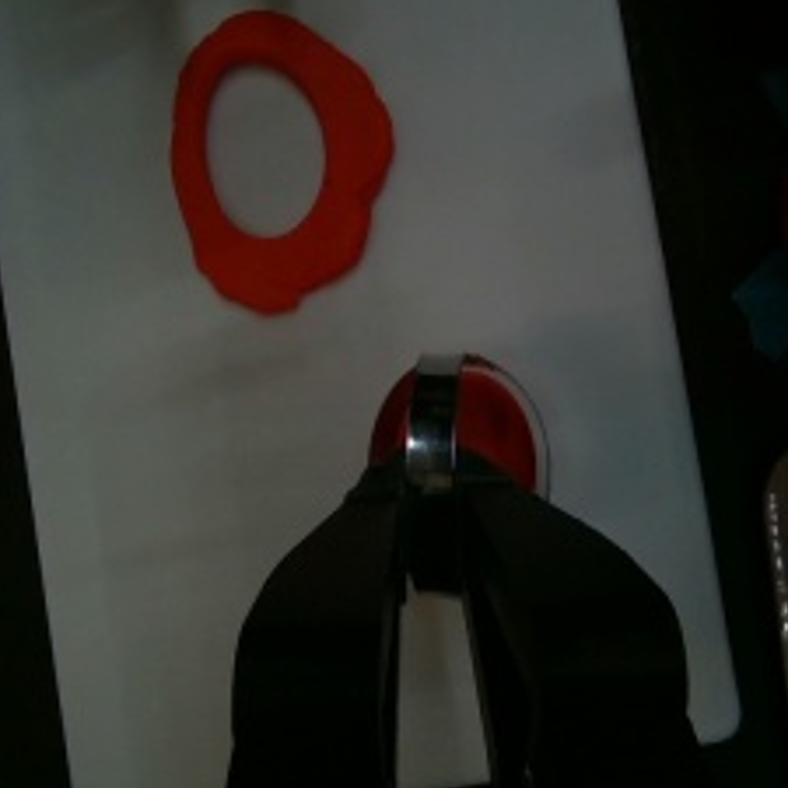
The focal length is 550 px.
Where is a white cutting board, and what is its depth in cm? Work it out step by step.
Pixel: (183, 439)
Edge pixels: (23, 404), (671, 308)
Size in pixels = √((671 − 23)² + (404 − 308)²) = 655 px
Real size ≈ 26.9 cm
Depth = focal length × real size ÷ size in pixels = 550 × 26.9 ÷ 655 = 22.6 cm
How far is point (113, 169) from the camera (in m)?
0.23
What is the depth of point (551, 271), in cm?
20.4
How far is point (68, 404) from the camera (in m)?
0.24
